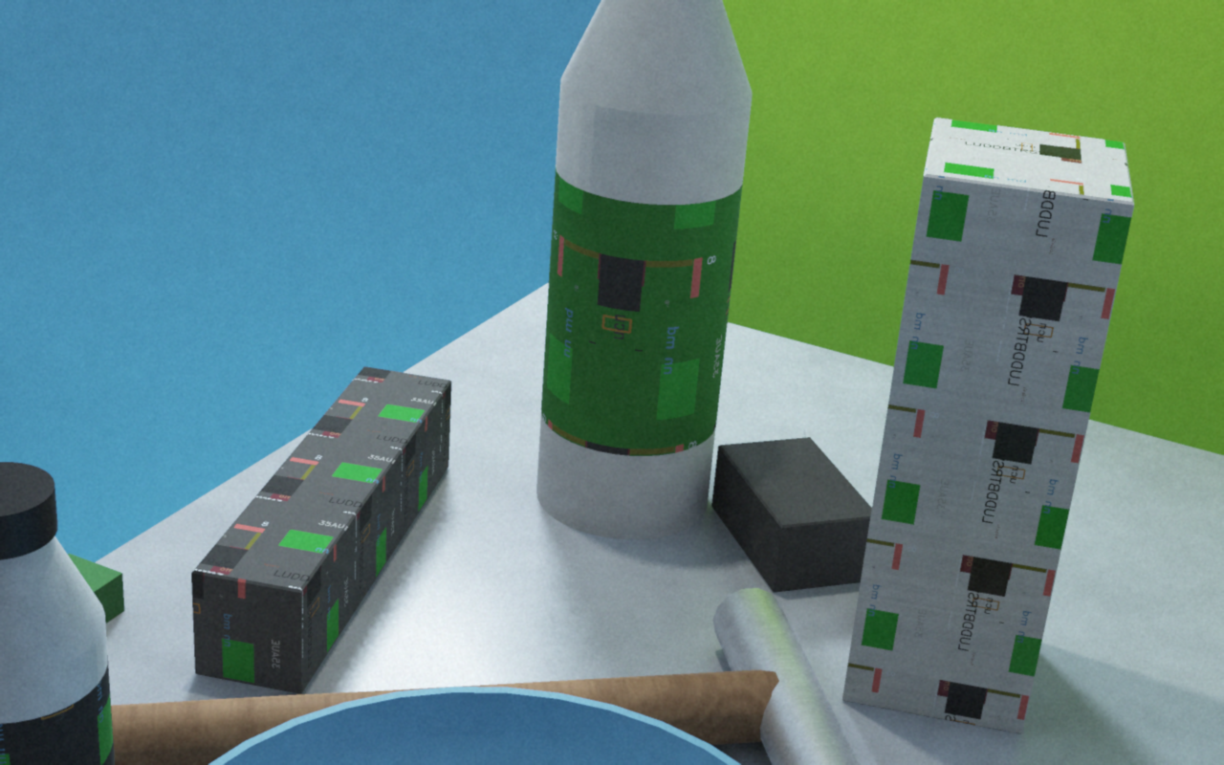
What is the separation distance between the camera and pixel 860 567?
71.4cm

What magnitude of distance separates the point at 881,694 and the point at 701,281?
17.6 centimetres

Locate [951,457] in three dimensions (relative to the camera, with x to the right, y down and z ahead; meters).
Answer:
(0.116, 0.026, 0.592)

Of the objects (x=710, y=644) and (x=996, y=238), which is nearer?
(x=996, y=238)

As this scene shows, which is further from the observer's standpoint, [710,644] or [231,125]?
[231,125]

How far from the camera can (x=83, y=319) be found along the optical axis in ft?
7.704

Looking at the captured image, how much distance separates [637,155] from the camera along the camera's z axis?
2.177 ft

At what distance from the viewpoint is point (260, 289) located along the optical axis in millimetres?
2485

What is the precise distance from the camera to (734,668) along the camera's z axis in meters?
0.632

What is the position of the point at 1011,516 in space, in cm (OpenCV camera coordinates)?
(13.7, 4.6, 59.6)

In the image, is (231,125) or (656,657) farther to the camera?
(231,125)

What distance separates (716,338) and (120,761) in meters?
0.291

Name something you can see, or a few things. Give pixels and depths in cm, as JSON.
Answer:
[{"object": "box", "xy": [792, 513], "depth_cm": 70.2}]

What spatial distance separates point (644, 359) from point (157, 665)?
0.221 metres

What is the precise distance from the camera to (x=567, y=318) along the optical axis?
2.320 ft

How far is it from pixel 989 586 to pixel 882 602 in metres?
0.038

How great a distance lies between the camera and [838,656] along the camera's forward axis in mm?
668

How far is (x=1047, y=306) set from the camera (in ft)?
1.846
